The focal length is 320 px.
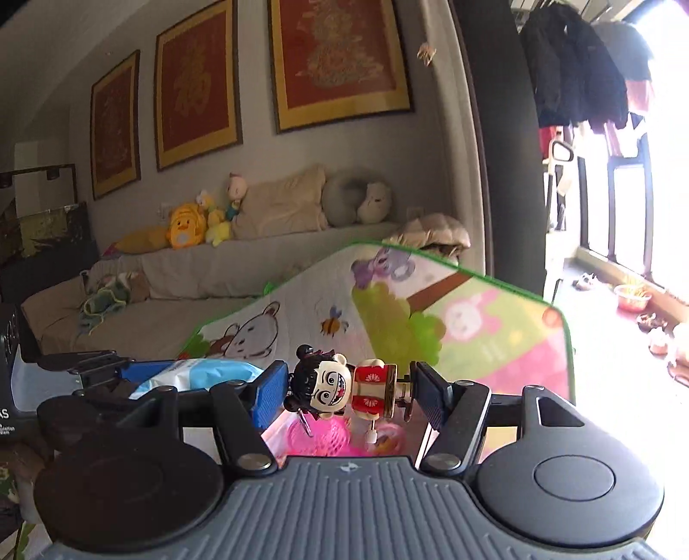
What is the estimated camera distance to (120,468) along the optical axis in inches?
1.74

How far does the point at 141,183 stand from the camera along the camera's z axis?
178.6 centimetres

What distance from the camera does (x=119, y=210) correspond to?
1.905 m

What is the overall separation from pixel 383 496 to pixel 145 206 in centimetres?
233.8

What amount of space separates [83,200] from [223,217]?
1.720 meters

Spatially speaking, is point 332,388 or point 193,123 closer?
point 332,388

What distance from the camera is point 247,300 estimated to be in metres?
1.427

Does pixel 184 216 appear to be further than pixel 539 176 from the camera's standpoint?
Yes

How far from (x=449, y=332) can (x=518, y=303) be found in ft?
0.448

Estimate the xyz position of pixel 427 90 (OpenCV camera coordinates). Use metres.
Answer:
(0.365, -0.926, 1.246)

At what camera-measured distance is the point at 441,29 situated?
28.29 inches

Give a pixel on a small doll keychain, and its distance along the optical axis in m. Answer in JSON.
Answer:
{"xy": [332, 384], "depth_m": 0.128}

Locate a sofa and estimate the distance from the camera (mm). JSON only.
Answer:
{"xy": [214, 266], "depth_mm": 1523}

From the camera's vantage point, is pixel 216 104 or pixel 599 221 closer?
pixel 216 104

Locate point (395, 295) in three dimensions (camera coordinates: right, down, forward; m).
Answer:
(0.095, 0.010, 0.661)

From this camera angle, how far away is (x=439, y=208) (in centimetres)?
138.5

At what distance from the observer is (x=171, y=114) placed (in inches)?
62.60

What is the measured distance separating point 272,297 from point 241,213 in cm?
73.8

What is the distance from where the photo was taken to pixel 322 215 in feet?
4.554

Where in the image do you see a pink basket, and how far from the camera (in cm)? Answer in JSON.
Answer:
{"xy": [321, 434], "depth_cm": 37.2}
